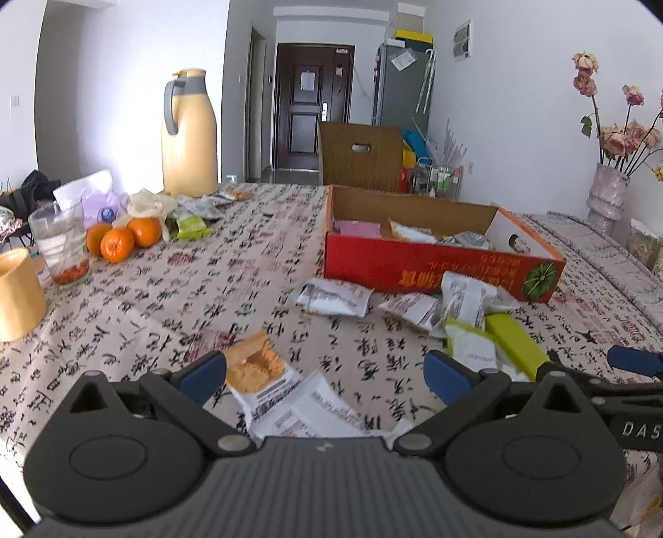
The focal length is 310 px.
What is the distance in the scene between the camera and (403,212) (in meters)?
0.538

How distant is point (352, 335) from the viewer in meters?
0.293

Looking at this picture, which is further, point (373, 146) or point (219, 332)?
point (373, 146)

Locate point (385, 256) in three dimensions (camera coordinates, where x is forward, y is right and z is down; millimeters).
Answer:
(333, 64, -22)

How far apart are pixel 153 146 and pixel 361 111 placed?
3.135 meters

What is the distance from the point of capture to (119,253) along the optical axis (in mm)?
369

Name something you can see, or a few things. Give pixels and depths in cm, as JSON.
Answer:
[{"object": "thermos jug", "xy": [189, 135], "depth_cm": 59.0}, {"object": "fridge", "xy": [400, 85], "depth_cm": 263.9}, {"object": "dark entry door", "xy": [313, 104], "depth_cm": 427.9}, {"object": "table", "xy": [166, 298], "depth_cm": 31.8}]

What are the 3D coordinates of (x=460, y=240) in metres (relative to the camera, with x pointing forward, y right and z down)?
(0.413, 0.193, -0.052)

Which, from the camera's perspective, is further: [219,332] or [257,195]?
[257,195]

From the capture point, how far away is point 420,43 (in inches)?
96.05

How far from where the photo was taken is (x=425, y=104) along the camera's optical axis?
107.06 inches

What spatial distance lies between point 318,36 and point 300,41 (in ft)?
0.941

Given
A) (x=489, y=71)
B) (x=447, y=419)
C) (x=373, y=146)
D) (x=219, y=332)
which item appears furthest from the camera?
(x=489, y=71)

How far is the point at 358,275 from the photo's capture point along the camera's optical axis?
0.348m

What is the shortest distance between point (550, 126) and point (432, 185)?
1138mm

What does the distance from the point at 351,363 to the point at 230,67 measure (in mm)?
3102

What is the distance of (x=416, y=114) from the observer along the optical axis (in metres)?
2.785

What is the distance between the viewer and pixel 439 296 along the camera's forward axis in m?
0.359
